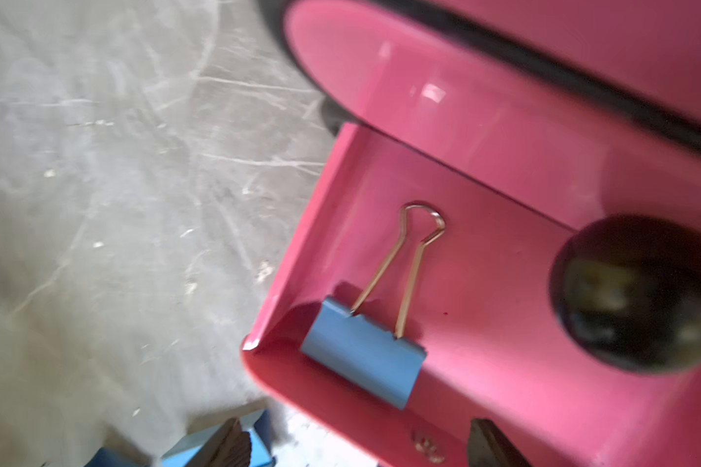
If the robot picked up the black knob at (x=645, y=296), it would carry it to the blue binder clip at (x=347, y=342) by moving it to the left in the frame.
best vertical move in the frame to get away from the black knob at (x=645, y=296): down
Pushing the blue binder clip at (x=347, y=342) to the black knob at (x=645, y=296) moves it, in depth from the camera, closer
